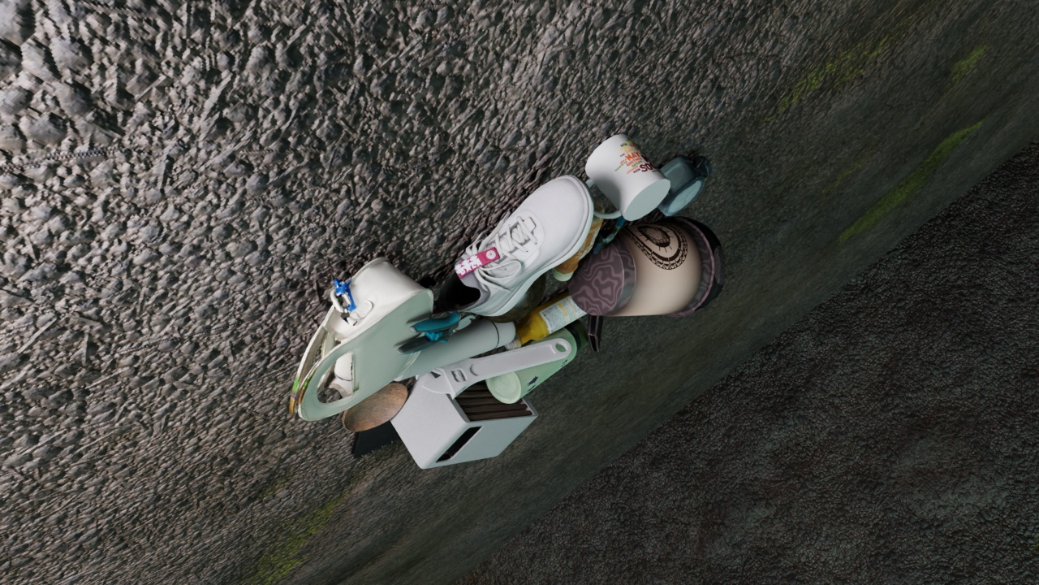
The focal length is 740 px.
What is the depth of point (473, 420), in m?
1.221
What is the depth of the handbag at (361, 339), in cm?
89.4
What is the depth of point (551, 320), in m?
1.258
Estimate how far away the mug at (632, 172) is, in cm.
99.7
